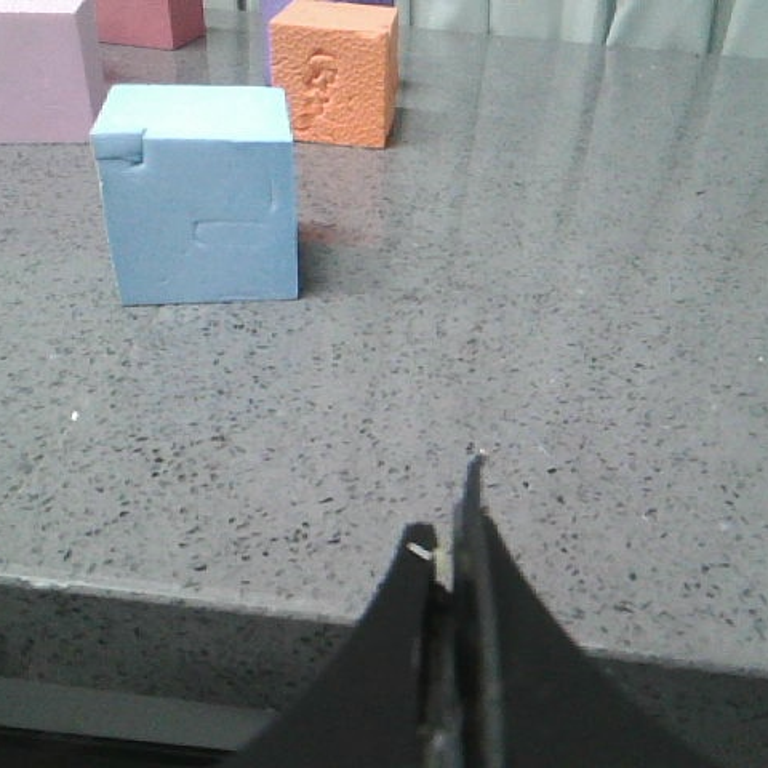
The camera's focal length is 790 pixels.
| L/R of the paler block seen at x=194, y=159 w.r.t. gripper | left |
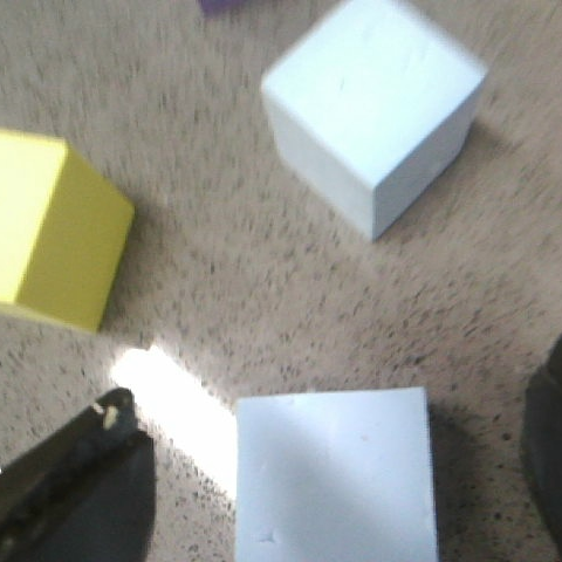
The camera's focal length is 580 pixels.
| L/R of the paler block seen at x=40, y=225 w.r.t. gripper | left |
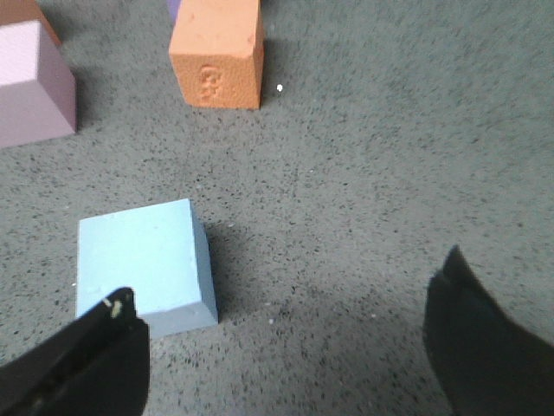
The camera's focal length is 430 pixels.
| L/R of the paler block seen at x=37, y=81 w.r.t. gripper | left |
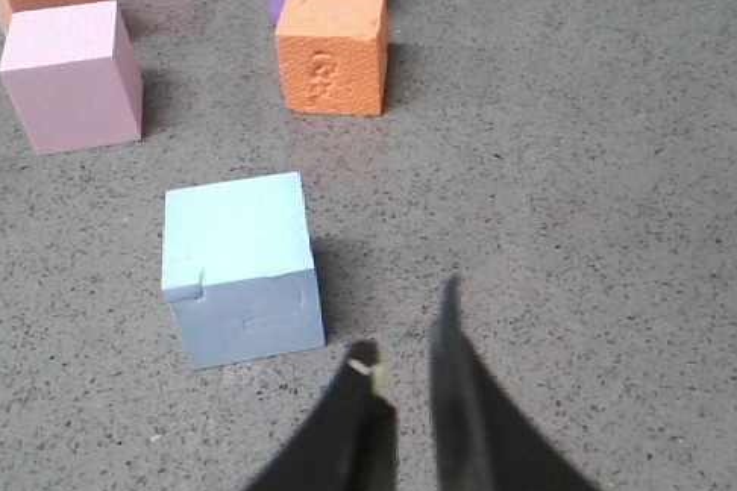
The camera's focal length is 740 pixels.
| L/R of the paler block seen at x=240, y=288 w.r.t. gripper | left |
